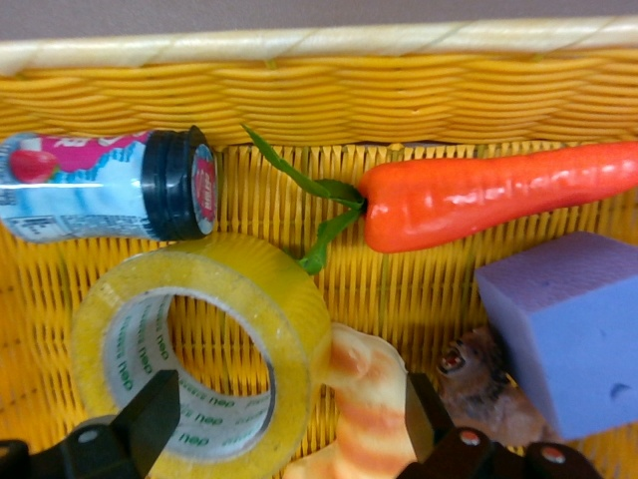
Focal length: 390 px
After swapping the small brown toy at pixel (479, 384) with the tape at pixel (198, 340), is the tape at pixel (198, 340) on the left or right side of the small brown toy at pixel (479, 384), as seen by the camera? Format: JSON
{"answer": "right"}

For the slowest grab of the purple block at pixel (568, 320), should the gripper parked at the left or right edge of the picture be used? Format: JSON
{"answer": "left"}

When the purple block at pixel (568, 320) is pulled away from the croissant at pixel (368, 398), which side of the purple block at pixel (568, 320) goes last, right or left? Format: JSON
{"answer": "left"}

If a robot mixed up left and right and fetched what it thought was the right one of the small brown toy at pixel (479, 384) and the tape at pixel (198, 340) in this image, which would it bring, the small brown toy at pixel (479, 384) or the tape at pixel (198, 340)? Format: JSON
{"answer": "the tape"}

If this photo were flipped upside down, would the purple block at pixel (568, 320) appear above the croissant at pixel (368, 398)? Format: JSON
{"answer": "no"}

